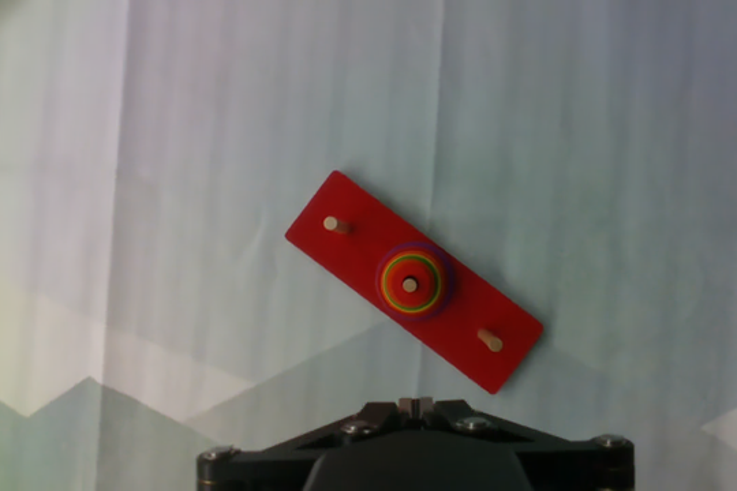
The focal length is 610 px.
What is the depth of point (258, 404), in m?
0.423
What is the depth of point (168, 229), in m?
0.425
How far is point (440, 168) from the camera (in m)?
0.426
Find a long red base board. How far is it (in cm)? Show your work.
Location: (479, 308)
Opposite edges: (310, 202), (520, 362)
Span in pixels = sqrt((520 - 310)**2 + (362 - 202)**2) = 264 px
Physical span ~ 17.8 cm
Distance from the camera = focal length * physical span / span in pixels = 610 * 17.8 / 264 = 41.1 cm
